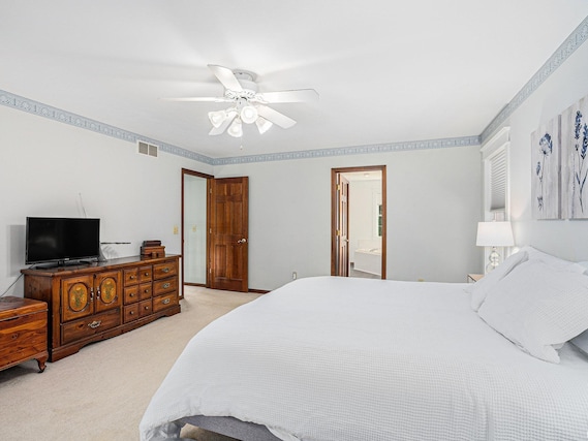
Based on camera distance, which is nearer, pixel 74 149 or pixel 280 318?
pixel 280 318

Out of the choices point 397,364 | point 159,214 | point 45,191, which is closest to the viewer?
point 397,364

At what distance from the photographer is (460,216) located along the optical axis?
4672 millimetres

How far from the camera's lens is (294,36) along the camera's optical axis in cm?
205

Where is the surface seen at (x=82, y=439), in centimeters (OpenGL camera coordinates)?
(-122, -126, -180)

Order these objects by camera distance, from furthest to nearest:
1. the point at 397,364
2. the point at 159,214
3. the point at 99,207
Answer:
the point at 159,214, the point at 99,207, the point at 397,364

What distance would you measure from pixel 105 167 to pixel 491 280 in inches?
161

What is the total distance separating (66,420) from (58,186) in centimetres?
236

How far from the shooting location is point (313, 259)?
5361mm

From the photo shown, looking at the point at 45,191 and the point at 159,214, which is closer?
the point at 45,191

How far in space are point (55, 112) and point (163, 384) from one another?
125 inches

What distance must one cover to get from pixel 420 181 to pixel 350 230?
448 cm

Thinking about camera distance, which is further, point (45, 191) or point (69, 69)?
point (45, 191)

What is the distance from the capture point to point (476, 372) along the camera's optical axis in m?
1.27

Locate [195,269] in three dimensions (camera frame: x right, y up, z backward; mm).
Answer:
(-1942, -959, -6257)

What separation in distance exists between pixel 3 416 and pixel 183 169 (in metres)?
3.79

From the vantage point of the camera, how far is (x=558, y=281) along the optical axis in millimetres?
1521

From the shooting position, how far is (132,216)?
421 cm

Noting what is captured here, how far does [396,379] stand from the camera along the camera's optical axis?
51.0 inches

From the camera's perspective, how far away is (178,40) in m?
2.07

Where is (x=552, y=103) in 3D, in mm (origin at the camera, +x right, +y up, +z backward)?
(1814, 821, -2339)

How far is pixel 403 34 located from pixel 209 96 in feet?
5.84

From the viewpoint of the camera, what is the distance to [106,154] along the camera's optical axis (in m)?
3.85
